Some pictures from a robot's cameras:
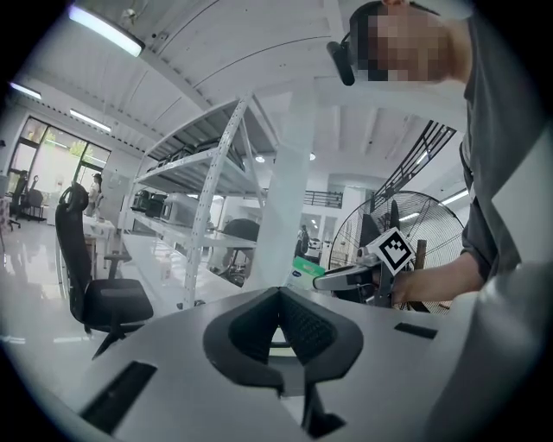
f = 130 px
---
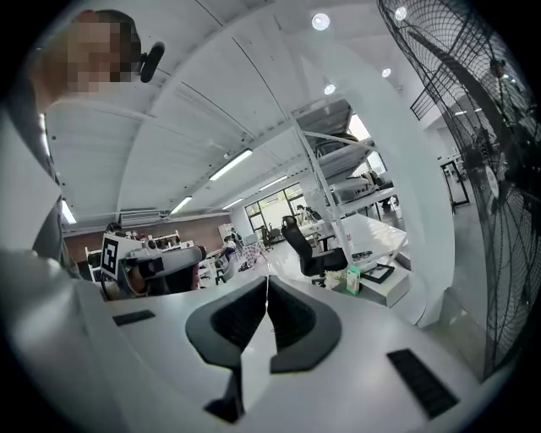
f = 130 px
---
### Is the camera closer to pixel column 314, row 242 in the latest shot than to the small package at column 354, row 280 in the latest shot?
No.

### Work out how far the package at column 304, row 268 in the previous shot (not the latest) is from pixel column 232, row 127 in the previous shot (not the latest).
About 0.690 m.

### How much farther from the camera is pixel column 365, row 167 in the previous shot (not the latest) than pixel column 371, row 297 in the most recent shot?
4.966 m.

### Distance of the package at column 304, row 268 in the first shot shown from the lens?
About 0.249 m.

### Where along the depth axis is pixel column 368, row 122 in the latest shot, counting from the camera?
About 0.601 m.

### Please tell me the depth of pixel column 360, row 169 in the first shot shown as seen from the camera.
About 5.423 m.

